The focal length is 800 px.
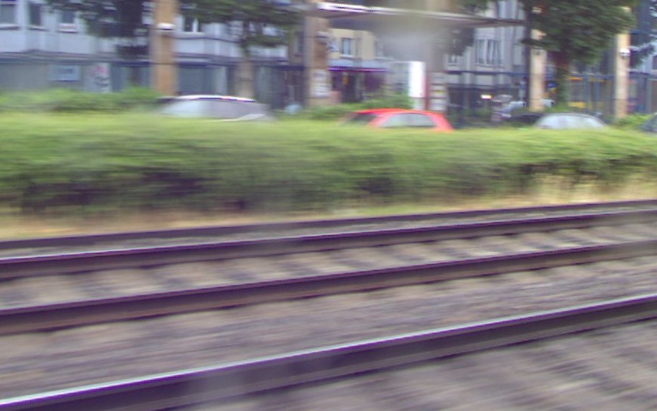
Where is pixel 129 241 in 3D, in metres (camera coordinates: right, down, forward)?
(-1.97, 0.35, 7.81)

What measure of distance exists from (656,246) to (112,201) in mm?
5939

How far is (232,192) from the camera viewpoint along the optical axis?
9.19 m

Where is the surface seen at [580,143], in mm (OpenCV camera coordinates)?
(3949, -965, 12939)

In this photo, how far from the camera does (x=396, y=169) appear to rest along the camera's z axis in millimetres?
10485

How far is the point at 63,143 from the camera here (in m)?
8.12

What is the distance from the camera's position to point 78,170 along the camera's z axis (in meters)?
8.20

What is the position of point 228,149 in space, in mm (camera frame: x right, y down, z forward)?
(-1145, -610, 9021)

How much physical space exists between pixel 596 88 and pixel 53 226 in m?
28.3

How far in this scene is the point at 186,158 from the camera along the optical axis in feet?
28.5

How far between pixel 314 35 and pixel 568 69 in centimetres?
1188

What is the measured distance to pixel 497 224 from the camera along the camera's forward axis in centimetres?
976

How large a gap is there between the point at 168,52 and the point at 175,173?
42.1ft

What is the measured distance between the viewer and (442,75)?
86.9ft

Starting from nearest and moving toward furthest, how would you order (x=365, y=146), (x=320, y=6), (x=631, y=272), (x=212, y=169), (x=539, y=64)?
1. (x=631, y=272)
2. (x=212, y=169)
3. (x=365, y=146)
4. (x=320, y=6)
5. (x=539, y=64)

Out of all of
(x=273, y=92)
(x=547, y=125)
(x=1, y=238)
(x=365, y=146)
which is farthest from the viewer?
(x=273, y=92)

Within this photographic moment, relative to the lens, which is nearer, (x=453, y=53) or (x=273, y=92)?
(x=273, y=92)

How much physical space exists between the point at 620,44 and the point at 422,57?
10325 mm

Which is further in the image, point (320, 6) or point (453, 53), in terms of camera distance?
point (453, 53)

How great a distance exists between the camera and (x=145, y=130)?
28.3ft

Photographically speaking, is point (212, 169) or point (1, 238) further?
point (212, 169)

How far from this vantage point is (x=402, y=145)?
10650 mm

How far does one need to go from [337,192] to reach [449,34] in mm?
18076
